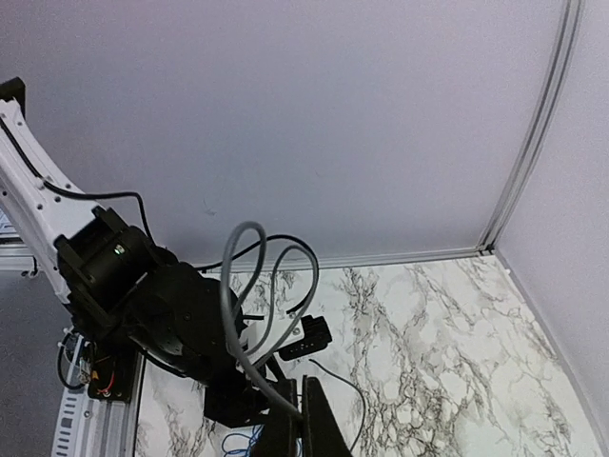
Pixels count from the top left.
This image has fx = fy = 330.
How far would I have to move to get from point (145, 117) to point (85, 262) in a straight line in mm? A rough figure will do. Spell it out.

Two hundred ninety-eight millimetres

Is the camera closer to point (145, 117) than to point (85, 262)? Return a boolean.

False

Check whether point (318, 223) lies at a greater depth than point (168, 423). Return a boolean.

True

how far away is point (188, 189) from the camera in this shot
[mm] A rough figure will do. Spell it out.

Five hundred forty-three millimetres

Judging from the image, how far is point (84, 111) from point (168, 423) in mm? A rough figure will do. Spell it out.

Four hundred seventy-five millimetres

Give the depth of point (475, 309) relative to the camera. [mm] A rough figure will do. Spell it out.

Five hundred thirty-two millimetres

Give me the range from the camera to point (84, 111). [mm] A rough figure will do. Spell it out.

Four hundred twenty millimetres

